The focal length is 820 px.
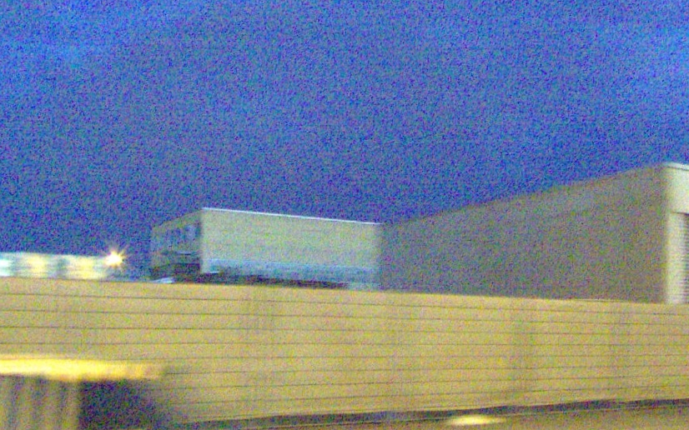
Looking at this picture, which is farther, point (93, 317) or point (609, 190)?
point (609, 190)

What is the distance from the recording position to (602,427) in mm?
13070

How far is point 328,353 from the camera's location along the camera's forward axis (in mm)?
12524

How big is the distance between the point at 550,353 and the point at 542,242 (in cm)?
1075

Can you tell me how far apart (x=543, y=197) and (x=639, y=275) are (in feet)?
15.2

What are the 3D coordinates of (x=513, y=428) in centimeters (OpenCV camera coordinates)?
(269, 326, 1264)

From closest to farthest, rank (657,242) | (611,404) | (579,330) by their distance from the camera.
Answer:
1. (579,330)
2. (611,404)
3. (657,242)

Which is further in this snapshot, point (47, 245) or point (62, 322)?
point (47, 245)

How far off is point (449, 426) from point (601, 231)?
38.1 ft

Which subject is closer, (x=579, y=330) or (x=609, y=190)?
(x=579, y=330)

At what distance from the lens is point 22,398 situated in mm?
4686

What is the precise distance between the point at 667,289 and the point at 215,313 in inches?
526

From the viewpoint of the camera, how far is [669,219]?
20.8 meters

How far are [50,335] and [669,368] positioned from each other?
38.9ft

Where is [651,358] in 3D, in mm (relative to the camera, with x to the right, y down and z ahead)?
(6160, 2746, 15919)

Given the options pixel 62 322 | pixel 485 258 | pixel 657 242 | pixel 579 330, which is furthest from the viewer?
pixel 485 258

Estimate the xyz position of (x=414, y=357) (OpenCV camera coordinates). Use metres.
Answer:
(1.16, 2.24, 13.28)

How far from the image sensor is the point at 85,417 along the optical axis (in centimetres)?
479

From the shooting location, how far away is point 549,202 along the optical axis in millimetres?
24877

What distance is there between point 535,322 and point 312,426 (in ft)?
15.0

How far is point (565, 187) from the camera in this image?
2417 centimetres

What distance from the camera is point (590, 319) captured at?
15.2m

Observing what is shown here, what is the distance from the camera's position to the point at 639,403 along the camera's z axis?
16.9 meters
